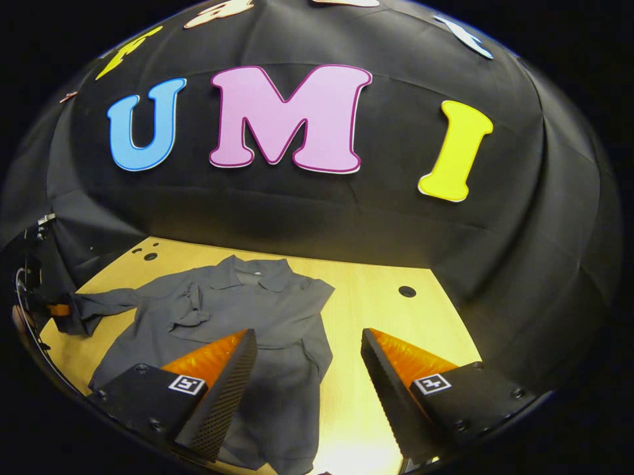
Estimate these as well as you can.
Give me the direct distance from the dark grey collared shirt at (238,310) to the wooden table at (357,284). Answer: 0.31 m
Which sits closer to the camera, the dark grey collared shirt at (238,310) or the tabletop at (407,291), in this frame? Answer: The dark grey collared shirt
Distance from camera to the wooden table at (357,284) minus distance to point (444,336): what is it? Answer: 0.19 m
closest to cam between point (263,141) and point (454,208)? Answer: Point (263,141)
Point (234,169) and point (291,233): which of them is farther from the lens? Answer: Point (291,233)
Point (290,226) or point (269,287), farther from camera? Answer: Point (290,226)
